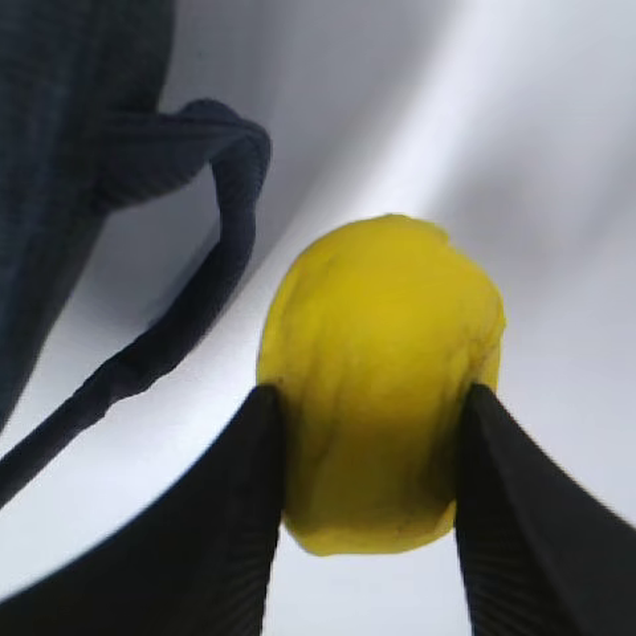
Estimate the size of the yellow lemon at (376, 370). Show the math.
True span ≈ 6.3 cm
Opposite edges: (351, 551), (399, 215)
Span in pixels = sqrt((399 - 351)^2 + (551 - 215)^2) = 339 px
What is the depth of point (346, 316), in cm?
10.9
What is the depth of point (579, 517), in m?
0.077
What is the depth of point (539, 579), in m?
0.068
